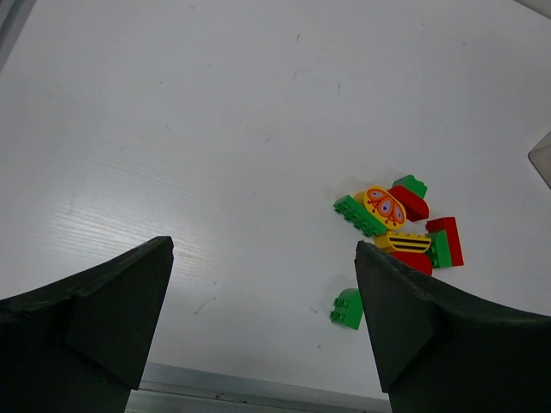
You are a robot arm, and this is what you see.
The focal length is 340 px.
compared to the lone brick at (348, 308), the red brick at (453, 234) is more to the right in this shot.
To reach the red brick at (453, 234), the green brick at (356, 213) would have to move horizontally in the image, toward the right.
